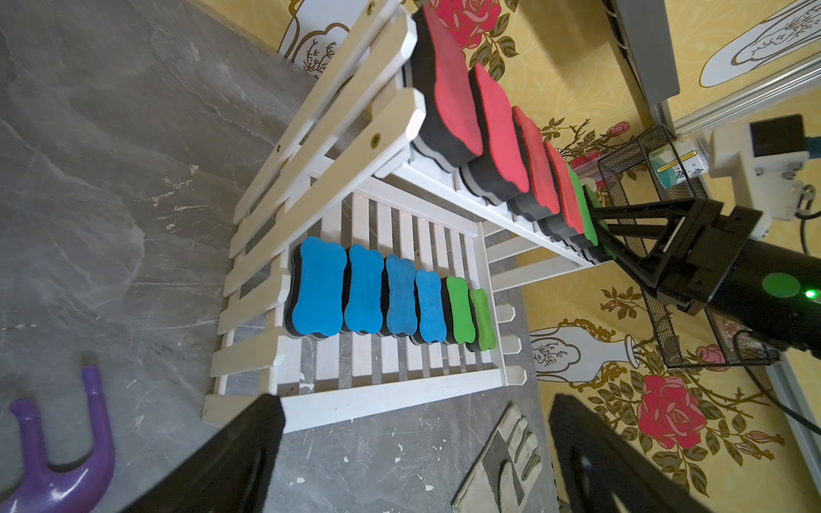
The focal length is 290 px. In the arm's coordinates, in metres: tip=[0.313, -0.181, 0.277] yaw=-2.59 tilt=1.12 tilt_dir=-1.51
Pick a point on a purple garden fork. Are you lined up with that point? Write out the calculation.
Purple garden fork: at (81, 496)
Spot straight below the gripper: (215, 401)
Error right in the picture ≈ -0.069 m
Error up in the picture ≈ -0.055 m
Picture right, in the arm's axes = (cos(yaw), sin(yaw)) = (cos(-2.59), sin(-2.59)) = (-0.852, -0.524)
Picture up, in the arm's axes = (-sin(yaw), cos(yaw)) = (0.524, -0.852)
Move = error right × picture right + error up × picture up = -0.069 × (-0.852, -0.524) + (-0.055) × (0.524, -0.852) = (0.030, 0.083) m
New position = tip + move = (0.313, -0.181) + (0.030, 0.083) = (0.343, -0.098) m
Length of the move = √(0.030² + 0.083²) = 0.088 m
Lined up (within 0.02 m)? 0.088 ≥ 0.02, so no
